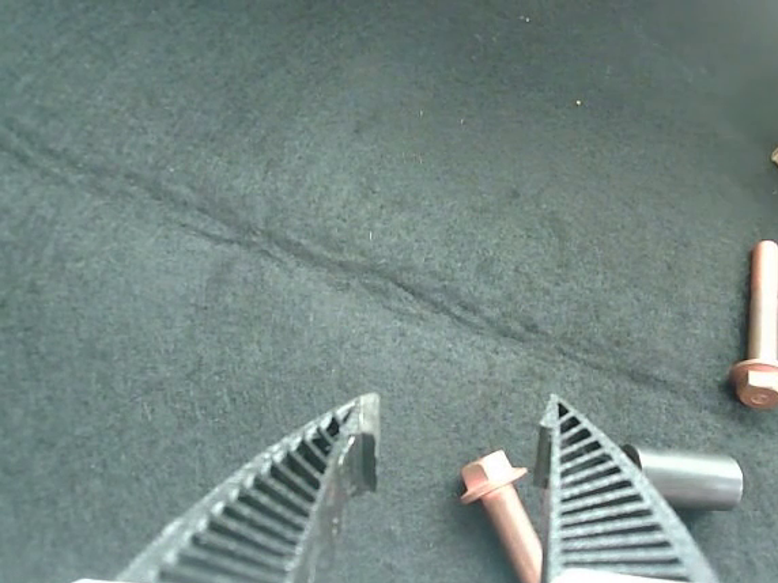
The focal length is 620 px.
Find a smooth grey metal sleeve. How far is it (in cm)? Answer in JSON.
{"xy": [690, 477], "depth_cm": 18.2}
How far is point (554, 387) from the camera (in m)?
0.21
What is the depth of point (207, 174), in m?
0.22
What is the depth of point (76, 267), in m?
0.19
